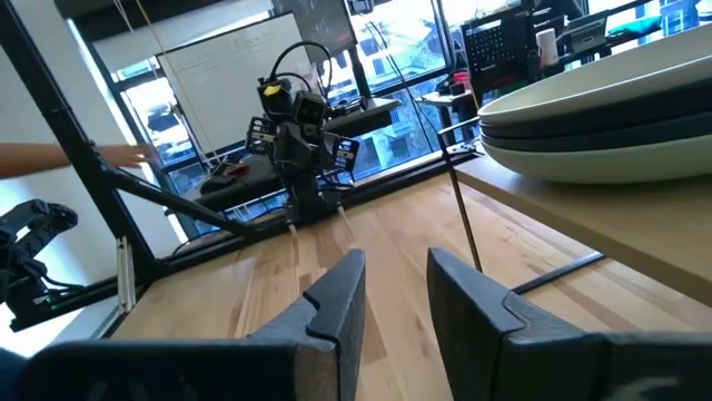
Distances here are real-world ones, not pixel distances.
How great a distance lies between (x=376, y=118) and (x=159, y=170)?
305.5cm

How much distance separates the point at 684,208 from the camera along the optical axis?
0.164 meters

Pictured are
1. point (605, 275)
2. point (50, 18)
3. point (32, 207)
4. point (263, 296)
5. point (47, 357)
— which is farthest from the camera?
point (50, 18)

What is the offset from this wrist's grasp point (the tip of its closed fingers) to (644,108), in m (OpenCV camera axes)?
(0.111, -0.059, 0.044)

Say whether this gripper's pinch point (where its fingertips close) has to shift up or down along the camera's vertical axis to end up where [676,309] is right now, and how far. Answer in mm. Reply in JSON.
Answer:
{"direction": "down", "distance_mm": 69}

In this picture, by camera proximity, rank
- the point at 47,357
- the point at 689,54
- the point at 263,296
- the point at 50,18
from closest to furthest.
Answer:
the point at 47,357
the point at 689,54
the point at 263,296
the point at 50,18

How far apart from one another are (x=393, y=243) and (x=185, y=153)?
11.115 feet

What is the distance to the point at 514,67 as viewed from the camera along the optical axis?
7.646 ft

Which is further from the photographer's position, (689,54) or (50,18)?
(50,18)

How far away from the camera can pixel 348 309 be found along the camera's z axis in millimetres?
67

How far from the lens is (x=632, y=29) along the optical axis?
2.530 metres

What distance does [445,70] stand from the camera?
316.7cm

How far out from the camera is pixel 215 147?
3130mm

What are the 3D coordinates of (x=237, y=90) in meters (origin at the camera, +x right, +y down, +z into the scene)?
(-1.056, -0.939, 3.044)

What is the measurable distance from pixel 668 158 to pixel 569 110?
46mm

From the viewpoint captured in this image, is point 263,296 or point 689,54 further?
point 263,296

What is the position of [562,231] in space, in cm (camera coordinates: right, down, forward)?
(10.9, 1.6, 19.6)

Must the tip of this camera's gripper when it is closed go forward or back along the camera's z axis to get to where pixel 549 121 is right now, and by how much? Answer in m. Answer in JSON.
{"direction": "forward", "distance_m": 0.075}

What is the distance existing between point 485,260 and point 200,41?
10.460 feet

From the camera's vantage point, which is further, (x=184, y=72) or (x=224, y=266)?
(x=184, y=72)

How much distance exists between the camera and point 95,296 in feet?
2.419

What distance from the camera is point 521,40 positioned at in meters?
2.272

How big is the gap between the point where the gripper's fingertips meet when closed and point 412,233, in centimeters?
47.0

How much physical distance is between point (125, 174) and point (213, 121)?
2.594 m

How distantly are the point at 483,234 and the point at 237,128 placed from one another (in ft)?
9.804

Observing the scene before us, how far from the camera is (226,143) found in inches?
123.29

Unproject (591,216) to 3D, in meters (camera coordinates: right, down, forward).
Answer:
(0.118, 0.008, 0.184)
